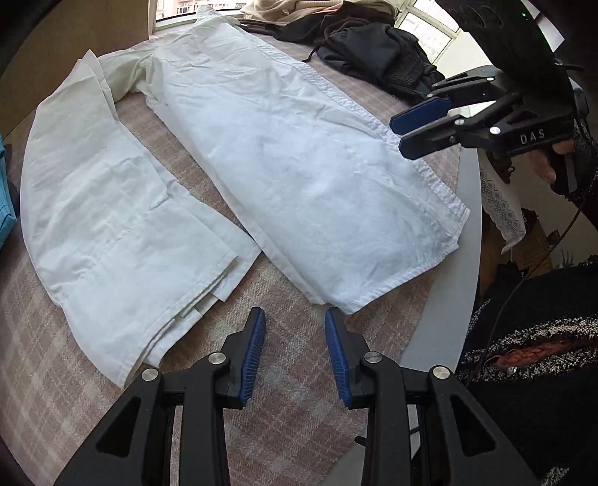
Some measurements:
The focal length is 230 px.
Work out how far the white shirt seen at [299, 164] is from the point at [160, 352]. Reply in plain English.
Somewhere around 5.9 inches.
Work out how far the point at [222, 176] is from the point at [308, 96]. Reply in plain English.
Somewhere around 6.0 inches.
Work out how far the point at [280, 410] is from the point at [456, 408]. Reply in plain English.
Somewhere around 3.7 inches.
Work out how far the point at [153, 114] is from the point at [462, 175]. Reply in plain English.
Somewhere around 16.9 inches.
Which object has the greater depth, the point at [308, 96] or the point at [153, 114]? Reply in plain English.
The point at [308, 96] is further.
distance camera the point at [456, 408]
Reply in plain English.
Roughly 1.9 inches from the viewpoint.
